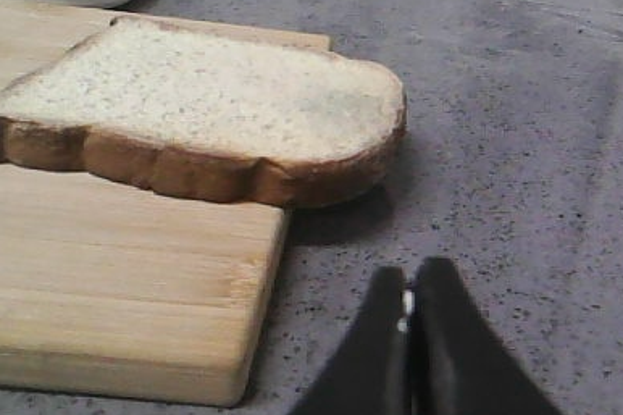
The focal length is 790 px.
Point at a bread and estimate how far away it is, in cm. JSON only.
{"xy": [162, 107], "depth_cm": 28.5}
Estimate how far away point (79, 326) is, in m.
0.205
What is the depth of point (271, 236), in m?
0.250
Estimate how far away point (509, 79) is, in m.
0.436
